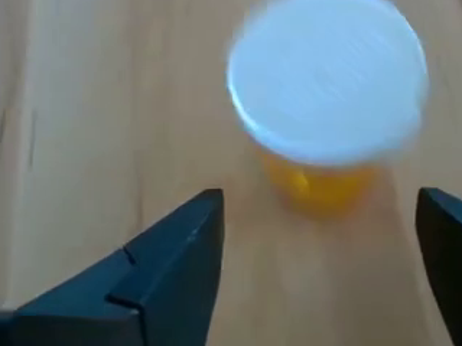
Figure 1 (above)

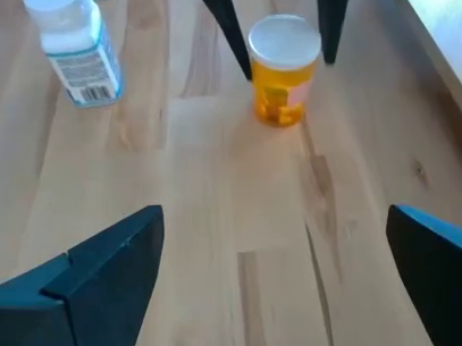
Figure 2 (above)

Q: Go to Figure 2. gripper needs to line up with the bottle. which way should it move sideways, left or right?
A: Left
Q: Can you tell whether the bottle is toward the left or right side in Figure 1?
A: Right
